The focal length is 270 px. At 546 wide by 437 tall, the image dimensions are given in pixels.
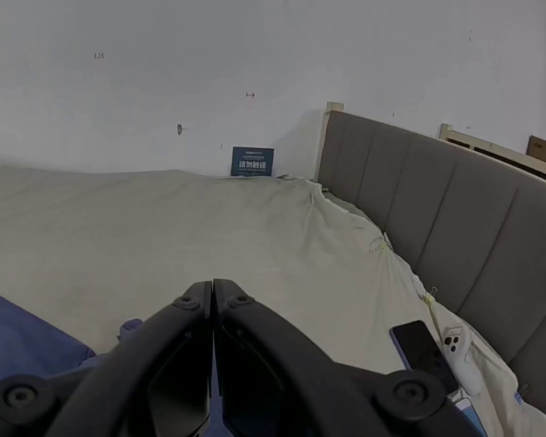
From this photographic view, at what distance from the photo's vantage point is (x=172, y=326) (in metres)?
0.076

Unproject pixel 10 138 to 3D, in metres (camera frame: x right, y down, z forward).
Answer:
(-1.110, -0.289, 0.759)

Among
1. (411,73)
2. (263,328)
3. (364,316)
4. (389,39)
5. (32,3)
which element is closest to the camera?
(263,328)

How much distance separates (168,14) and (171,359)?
3.620ft

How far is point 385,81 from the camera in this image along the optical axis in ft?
3.767

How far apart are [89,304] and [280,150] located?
0.952 metres

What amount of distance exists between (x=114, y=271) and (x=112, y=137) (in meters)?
0.693

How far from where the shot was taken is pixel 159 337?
7.0 centimetres

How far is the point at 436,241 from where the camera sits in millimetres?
552

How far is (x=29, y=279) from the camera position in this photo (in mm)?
371

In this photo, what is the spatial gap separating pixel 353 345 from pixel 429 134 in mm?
1374

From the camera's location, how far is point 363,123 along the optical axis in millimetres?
826

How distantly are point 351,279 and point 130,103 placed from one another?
0.954 metres

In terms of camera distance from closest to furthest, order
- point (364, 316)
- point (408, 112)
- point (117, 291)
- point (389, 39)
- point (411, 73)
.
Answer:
1. point (117, 291)
2. point (364, 316)
3. point (389, 39)
4. point (411, 73)
5. point (408, 112)

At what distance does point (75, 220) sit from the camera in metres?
0.576

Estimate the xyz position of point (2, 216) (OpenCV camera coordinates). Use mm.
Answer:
(-702, 37, 483)

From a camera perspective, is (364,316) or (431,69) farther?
(431,69)

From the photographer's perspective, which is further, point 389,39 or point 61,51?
point 389,39

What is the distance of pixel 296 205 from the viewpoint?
865 mm

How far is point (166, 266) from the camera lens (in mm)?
524

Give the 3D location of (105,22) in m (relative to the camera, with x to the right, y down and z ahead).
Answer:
(-0.604, -0.718, 0.697)

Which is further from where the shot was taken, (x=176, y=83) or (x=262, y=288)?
(x=176, y=83)

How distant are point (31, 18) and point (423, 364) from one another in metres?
1.570
